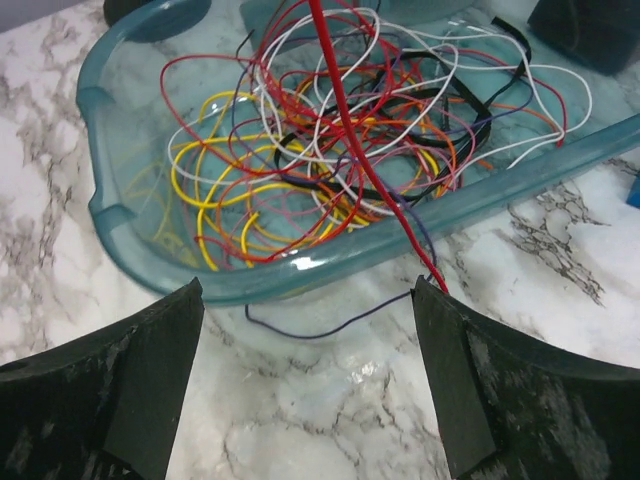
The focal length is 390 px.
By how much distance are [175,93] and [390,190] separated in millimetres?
219

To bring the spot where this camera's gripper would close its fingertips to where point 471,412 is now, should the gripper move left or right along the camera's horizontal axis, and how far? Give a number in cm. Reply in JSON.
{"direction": "right", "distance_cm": 4.2}

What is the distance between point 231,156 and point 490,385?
10.29 inches

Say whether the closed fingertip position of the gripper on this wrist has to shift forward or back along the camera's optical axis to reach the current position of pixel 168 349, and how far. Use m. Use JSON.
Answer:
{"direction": "back", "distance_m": 0.032}

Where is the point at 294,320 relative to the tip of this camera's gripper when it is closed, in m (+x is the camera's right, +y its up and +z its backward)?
(-0.011, -0.029, -0.096)

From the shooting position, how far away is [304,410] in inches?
8.65

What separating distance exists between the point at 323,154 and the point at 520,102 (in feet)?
0.534

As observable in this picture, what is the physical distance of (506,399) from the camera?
0.246 feet

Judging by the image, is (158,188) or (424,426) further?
(158,188)

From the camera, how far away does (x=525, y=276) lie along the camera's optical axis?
0.244 m

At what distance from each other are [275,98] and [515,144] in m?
0.182

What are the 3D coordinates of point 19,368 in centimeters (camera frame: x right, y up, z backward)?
(-6.0, -2.5, -7.6)

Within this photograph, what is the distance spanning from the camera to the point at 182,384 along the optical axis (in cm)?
12.9

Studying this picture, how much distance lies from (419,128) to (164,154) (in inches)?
7.91

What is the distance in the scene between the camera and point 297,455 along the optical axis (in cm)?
20.9

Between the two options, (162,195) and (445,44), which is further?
(445,44)

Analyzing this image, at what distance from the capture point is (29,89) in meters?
0.384

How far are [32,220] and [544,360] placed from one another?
0.357 meters

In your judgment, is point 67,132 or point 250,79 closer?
point 250,79

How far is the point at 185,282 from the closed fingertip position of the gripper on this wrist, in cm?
5.8

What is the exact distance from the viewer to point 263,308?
0.251 m

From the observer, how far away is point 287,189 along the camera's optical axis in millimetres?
277

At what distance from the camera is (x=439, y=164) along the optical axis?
0.915 feet

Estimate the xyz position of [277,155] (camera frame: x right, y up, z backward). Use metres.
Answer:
(-0.033, 0.062, -0.283)

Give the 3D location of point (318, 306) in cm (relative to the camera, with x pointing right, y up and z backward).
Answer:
(-0.3, -4.0, -24.8)

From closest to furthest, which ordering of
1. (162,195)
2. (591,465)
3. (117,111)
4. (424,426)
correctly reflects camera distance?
(591,465) → (424,426) → (117,111) → (162,195)

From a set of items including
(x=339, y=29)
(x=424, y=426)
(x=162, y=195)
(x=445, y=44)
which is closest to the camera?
(x=424, y=426)
